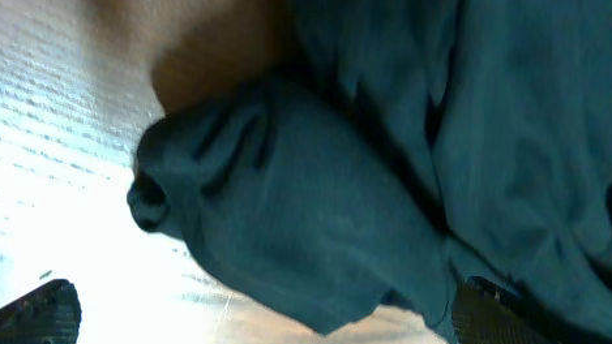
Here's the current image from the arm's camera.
Check which of the spot at pixel [487, 258] and the spot at pixel [31, 236] is farther from the camera. Answer in a sentence.
The spot at pixel [487, 258] is deeper.
Check which of the spot at pixel [94, 50] and the spot at pixel [67, 330] is farther from the camera. Answer in a sentence.
The spot at pixel [94, 50] is deeper.
Check which of the spot at pixel [37, 48] and the spot at pixel [559, 254] is farther from the camera. Answer in a sentence.
The spot at pixel [559, 254] is deeper.
